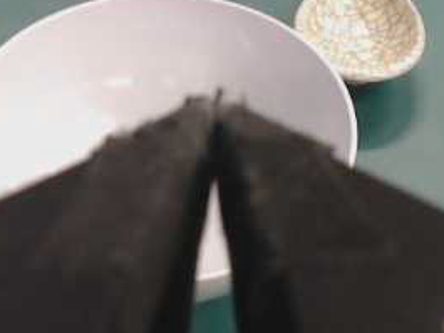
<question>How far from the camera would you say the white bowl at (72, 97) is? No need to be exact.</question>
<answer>Around 48 centimetres.</answer>
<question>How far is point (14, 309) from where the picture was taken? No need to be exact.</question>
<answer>Depth: 7 centimetres.</answer>
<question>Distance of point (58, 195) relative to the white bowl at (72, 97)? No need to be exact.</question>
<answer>The distance is about 40 centimetres.</answer>
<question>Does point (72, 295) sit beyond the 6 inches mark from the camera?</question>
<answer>No</answer>
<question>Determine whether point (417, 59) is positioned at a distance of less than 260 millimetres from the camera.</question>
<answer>No</answer>
